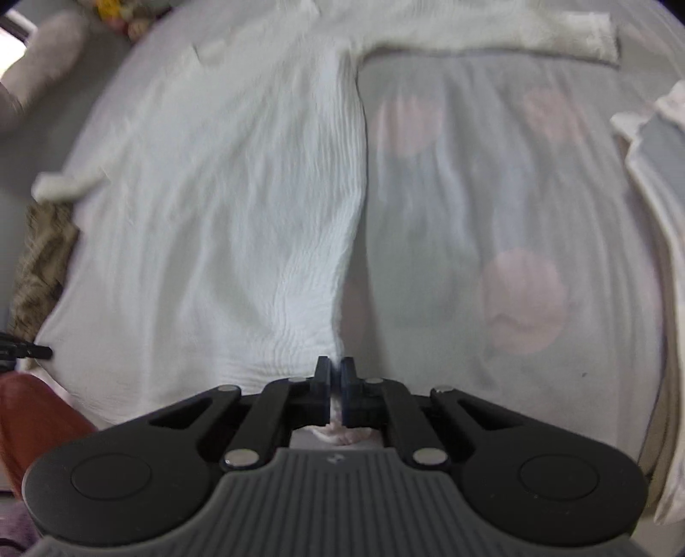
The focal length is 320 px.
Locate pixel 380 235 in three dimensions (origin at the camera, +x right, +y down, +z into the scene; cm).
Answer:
(3.1, -4.1, 24.3)

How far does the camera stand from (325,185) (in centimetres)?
26.5

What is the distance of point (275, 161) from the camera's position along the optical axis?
29.1 cm

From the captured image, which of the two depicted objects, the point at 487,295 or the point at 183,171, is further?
the point at 183,171

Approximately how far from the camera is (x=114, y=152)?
1.390ft

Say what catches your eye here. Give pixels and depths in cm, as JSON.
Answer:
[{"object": "white shirt", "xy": [223, 239], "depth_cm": 28.7}, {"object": "pale grey sheet", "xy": [450, 214], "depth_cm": 23.0}]

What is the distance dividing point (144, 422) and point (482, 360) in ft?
0.655

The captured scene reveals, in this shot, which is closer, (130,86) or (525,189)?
(525,189)

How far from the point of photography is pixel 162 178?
33.5 centimetres

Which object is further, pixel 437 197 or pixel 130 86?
pixel 130 86

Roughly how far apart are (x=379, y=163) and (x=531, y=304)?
17.0 cm

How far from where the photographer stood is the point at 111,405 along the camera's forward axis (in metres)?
0.294

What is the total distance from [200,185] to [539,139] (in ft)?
1.120

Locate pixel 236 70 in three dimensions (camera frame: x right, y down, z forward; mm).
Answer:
(-143, -296, 345)

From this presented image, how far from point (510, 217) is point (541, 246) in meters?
0.032

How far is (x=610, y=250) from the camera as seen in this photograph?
17.7cm

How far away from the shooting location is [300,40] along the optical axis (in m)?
0.317

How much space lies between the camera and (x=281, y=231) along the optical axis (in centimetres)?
26.7
